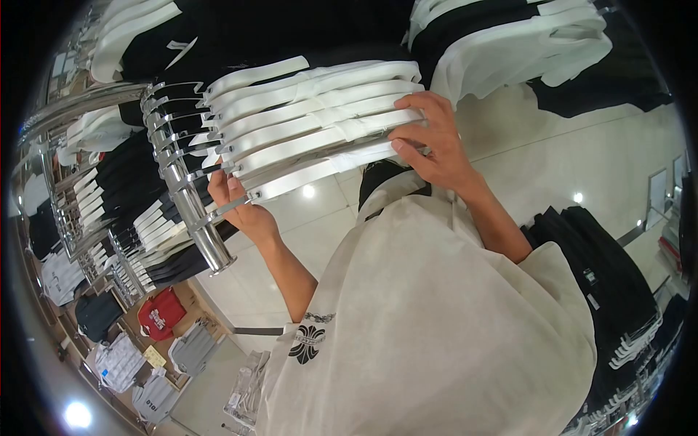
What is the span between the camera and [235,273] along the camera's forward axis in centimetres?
221.0

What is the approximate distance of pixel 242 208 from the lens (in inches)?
9.90

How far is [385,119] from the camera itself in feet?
0.857

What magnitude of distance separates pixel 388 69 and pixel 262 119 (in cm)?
17.4

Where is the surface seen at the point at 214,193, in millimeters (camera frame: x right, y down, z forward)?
(-181, -45, 251)

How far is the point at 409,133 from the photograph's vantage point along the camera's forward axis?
260mm

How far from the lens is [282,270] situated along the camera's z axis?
0.330m

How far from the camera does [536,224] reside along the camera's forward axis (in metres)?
1.158

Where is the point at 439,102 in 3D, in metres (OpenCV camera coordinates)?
(0.111, -0.162, 0.243)

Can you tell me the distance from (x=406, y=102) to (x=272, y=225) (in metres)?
0.245

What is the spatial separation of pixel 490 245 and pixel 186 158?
61.7 centimetres

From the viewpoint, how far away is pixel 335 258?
1.210ft

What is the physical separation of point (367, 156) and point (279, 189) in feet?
0.379

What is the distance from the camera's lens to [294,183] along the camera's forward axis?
0.829 ft

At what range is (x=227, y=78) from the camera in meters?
0.191

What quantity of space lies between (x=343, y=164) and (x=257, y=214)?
12.6cm

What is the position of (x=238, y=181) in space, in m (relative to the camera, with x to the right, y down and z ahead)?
(-0.142, -0.058, 0.248)
